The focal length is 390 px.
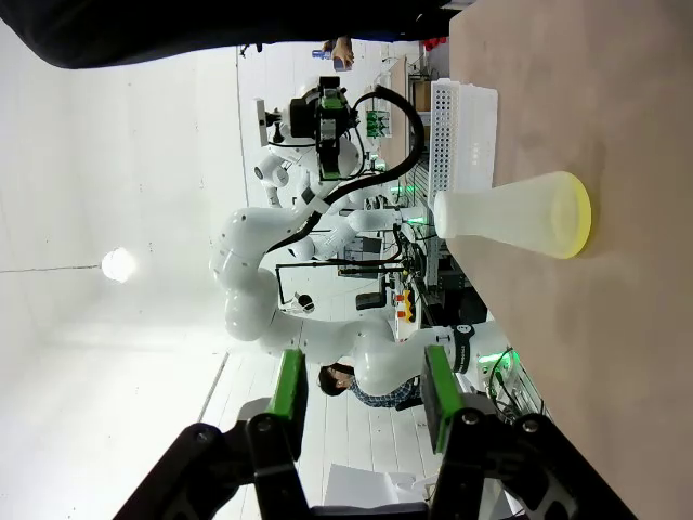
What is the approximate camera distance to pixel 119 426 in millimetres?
2586

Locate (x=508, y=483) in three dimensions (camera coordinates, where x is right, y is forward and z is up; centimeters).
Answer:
(4.6, 9.4, -6.2)

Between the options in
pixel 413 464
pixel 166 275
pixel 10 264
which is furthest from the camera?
pixel 166 275

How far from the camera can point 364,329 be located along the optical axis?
96.7 centimetres

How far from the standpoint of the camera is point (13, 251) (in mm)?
3019

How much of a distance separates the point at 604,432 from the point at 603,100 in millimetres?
357

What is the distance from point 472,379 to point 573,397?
53.4cm

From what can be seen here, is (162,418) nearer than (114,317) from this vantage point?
Yes

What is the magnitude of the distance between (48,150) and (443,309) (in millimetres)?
4320

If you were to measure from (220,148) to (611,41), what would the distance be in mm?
4136

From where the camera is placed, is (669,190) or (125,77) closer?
(669,190)

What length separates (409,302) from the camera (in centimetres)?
215.5

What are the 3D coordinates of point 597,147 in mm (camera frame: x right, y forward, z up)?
(270, 352, 130)

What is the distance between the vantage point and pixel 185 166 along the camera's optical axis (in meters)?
3.956

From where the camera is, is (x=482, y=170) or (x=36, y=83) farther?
(x=36, y=83)

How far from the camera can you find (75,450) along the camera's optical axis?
7.427 ft

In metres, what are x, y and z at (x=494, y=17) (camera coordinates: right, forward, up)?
(0.255, 0.555, 0.437)

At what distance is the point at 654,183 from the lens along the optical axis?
0.881ft

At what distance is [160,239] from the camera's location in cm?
424.3

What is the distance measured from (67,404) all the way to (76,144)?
2.868m

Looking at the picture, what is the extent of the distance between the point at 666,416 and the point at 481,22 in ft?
2.327

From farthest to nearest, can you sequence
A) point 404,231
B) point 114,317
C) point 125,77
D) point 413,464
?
point 114,317
point 125,77
point 413,464
point 404,231

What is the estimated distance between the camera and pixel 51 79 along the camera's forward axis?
9.966 ft
